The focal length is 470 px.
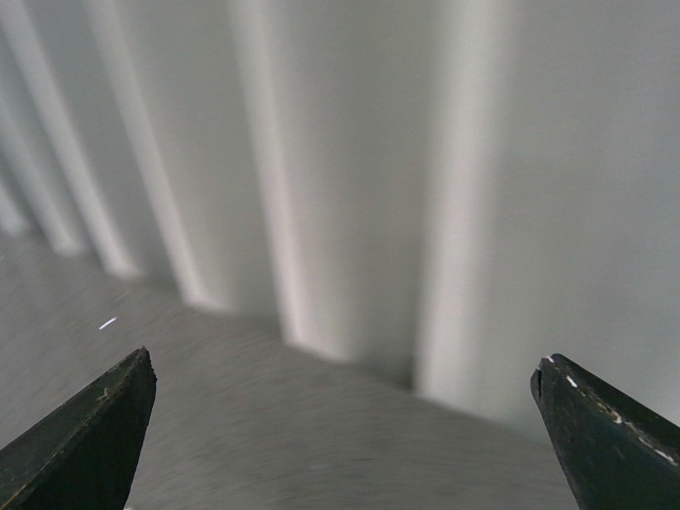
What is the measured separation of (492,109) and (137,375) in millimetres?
234

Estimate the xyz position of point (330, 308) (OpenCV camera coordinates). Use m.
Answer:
(-0.009, 0.050, 0.434)

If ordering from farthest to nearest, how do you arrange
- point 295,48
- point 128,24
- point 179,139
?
1. point 179,139
2. point 128,24
3. point 295,48

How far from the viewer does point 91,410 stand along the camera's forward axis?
0.073 metres

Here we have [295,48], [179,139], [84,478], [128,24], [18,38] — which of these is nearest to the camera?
[84,478]

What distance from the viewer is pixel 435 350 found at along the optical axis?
38.8 cm

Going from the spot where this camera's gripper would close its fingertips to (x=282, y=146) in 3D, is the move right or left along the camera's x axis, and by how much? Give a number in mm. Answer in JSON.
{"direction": "left", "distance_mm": 43}

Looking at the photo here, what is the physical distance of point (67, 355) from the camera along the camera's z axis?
47.6 cm

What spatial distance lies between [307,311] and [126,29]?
289 millimetres

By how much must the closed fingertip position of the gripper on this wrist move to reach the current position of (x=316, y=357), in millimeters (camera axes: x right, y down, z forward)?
(-24, 81, 372)

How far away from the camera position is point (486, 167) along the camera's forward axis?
277 millimetres

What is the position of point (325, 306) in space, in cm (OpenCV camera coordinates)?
(-1.4, 4.8, 43.4)

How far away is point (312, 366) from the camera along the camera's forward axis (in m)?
0.462

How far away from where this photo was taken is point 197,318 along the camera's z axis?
543 mm

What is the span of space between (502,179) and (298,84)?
149 mm

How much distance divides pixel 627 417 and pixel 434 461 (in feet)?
1.009

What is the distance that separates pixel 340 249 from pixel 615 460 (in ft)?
1.066

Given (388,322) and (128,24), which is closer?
(128,24)

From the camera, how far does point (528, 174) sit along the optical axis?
28.0 cm

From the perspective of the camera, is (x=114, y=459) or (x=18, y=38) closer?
(x=114, y=459)

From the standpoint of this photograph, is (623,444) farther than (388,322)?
No

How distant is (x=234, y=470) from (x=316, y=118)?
0.911 feet

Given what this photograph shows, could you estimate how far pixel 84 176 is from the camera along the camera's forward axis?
523mm

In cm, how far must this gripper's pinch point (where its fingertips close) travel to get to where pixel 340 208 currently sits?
28.5

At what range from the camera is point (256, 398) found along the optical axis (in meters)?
0.428

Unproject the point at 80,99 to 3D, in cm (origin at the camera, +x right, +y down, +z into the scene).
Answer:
(-26.7, -16.0, 45.6)

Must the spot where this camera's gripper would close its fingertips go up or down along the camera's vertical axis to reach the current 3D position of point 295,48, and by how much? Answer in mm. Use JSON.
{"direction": "up", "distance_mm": 161}
